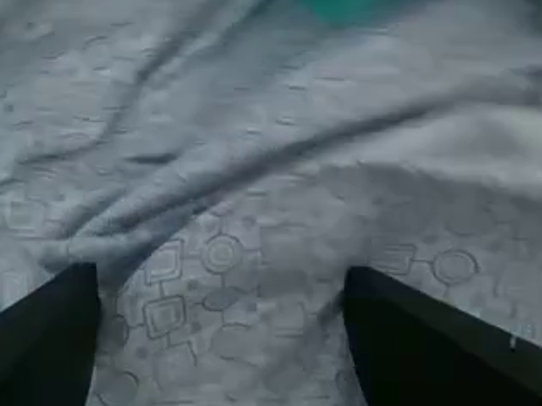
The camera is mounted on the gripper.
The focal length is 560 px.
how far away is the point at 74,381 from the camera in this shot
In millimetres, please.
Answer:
81 mm
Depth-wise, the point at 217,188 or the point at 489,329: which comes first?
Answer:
The point at 489,329
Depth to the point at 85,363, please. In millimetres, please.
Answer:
86 mm
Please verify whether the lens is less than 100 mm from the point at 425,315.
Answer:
Yes
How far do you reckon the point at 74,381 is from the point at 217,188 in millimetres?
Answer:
46 mm
